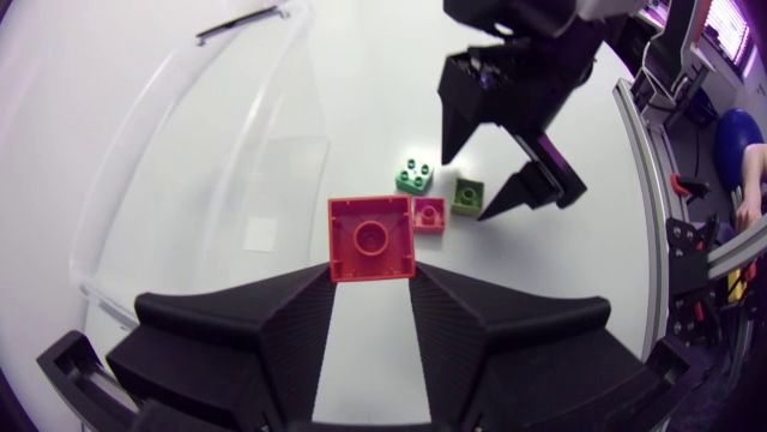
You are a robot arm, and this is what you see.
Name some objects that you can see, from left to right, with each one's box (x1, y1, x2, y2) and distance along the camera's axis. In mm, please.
1. clear plastic container: [71, 0, 330, 322], 348 mm
2. green toy block: [395, 158, 434, 196], 278 mm
3. green toy block: [451, 179, 484, 217], 269 mm

